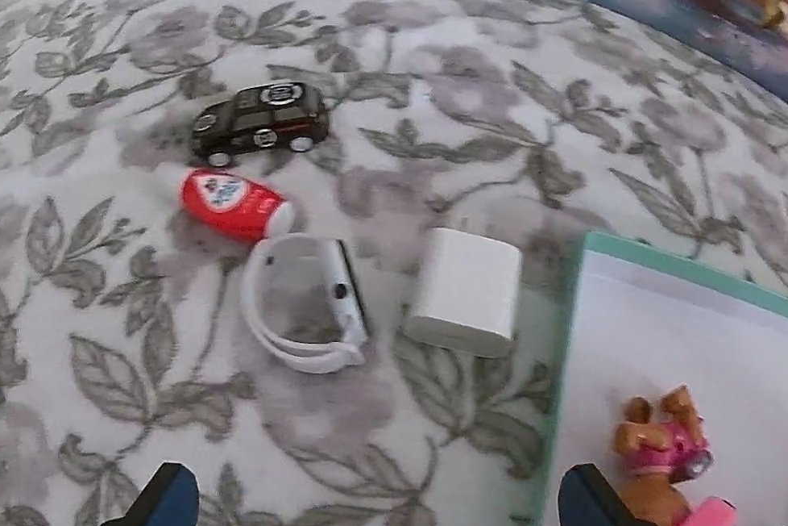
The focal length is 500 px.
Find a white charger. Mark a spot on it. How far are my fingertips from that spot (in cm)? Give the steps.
Where the fingertips would meet: at (374, 463), depth ≈ 13.1 cm
White charger: at (466, 293), depth ≈ 18.9 cm
Forward = object depth - fingertip depth = 18.9 - 13.1 = 5.8 cm
Right of the fingertips ≈ 3.6 cm
Down from the fingertips ≈ -5.1 cm
Straight-line distance = sqrt(forward^2 + right^2 + down^2) = sqrt(5.8^2 + 3.6^2 + (-5.1)^2) = 8.5 cm
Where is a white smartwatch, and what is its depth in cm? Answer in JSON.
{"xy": [300, 306], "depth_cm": 21.2}
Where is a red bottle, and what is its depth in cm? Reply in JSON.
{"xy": [233, 205], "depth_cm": 20.8}
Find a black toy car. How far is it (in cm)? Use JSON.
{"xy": [261, 115], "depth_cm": 22.2}
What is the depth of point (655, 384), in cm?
20.2
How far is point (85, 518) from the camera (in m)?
0.175
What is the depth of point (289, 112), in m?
0.223
